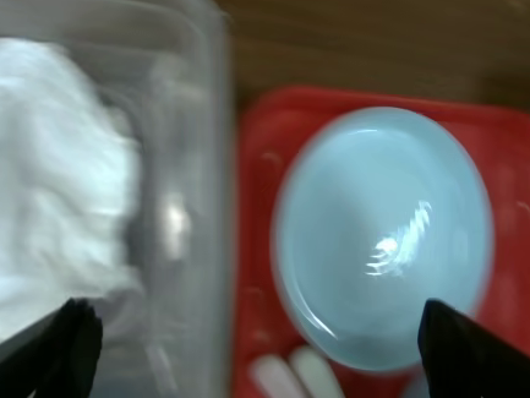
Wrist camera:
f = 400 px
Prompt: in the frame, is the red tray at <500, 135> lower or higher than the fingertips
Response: higher

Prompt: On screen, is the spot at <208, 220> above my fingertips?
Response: yes

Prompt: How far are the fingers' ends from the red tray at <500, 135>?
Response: approximately 337 millimeters

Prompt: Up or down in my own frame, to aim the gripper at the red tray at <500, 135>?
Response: down

